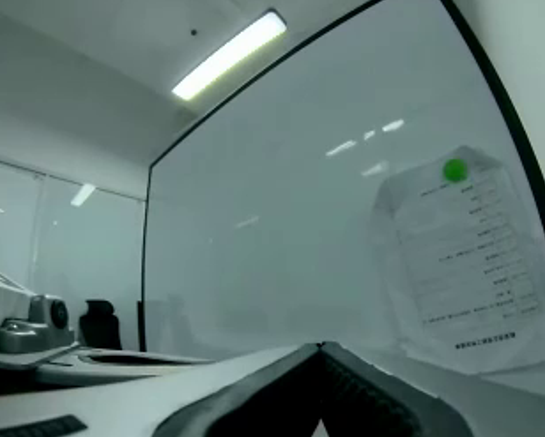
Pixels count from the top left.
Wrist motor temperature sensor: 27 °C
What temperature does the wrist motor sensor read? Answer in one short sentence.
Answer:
The wrist motor sensor reads 27 °C.
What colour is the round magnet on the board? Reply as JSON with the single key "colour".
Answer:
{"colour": "green"}
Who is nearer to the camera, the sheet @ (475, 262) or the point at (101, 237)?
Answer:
The nearer one is the sheet @ (475, 262).
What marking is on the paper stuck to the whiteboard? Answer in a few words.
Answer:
Lines of dark printed text
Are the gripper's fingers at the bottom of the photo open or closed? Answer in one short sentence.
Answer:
The gripper looks closed, with its finger tips meeting.
